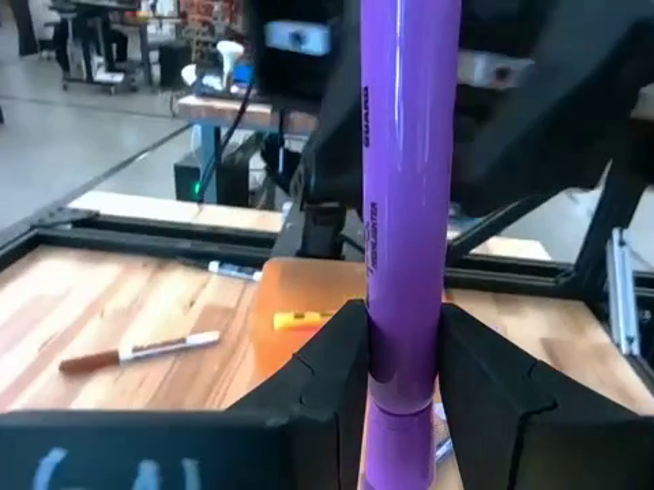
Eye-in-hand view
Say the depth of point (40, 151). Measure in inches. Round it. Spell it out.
One hundred forty inches
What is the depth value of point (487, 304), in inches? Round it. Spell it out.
Twenty-two inches
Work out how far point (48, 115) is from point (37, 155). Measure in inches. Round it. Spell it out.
Fifty-one inches
